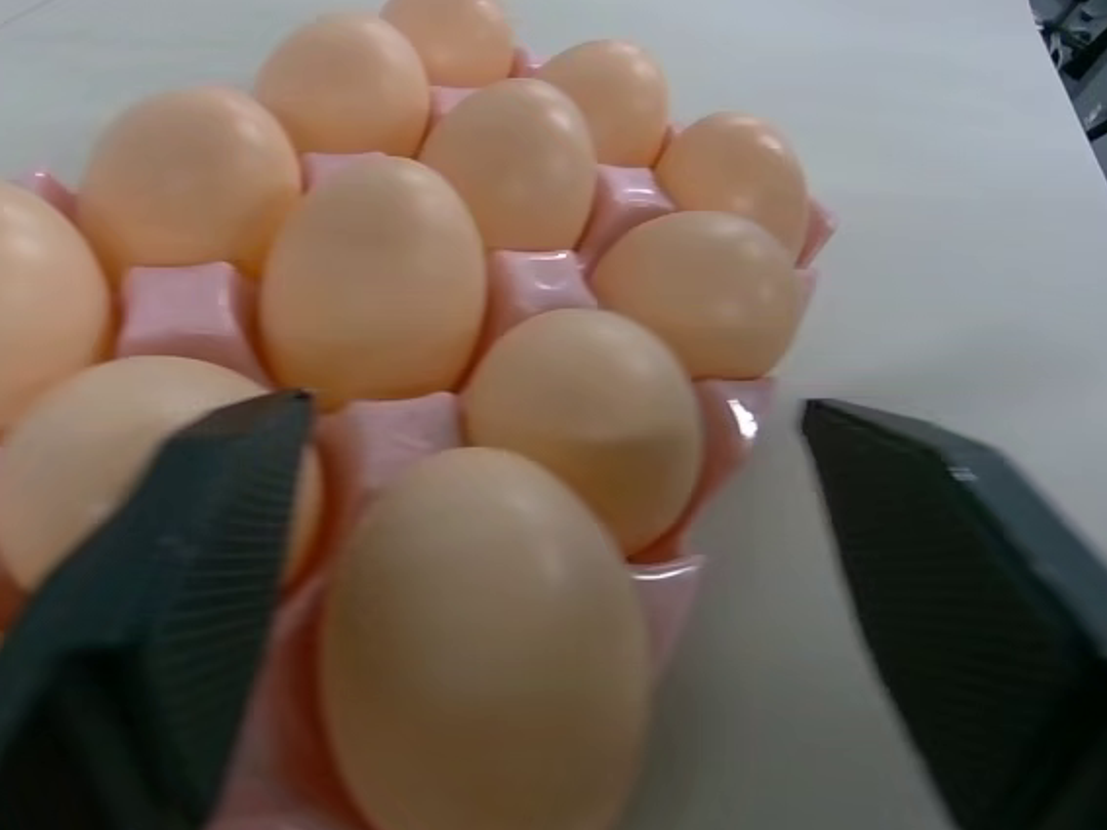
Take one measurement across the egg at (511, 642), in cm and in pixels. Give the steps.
Physical size ≈ 3.8 cm
Edge pixels: (321, 642), (645, 642)
Size in the image = 645 - 321 = 324 px
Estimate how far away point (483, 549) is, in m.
0.09
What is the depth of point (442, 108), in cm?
17.6
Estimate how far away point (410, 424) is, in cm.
11.7
